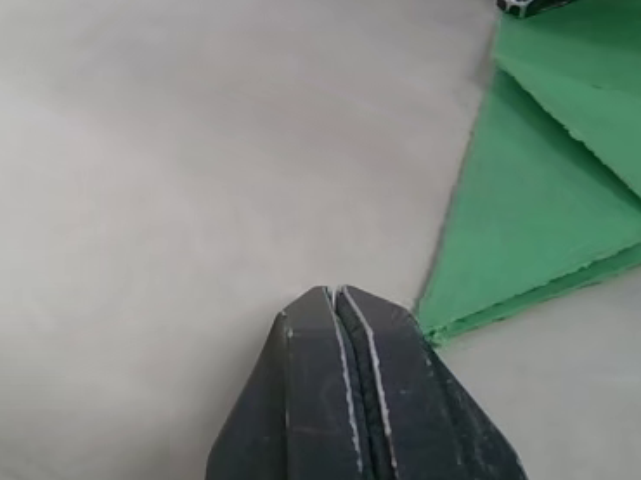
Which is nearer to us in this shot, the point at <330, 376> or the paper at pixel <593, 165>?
The point at <330, 376>
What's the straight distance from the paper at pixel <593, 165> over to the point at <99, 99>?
9.8 cm
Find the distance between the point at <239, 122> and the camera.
13.8 cm
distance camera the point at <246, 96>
14.3 cm
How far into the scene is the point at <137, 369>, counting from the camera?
10.1 cm
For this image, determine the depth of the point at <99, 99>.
13.8 cm
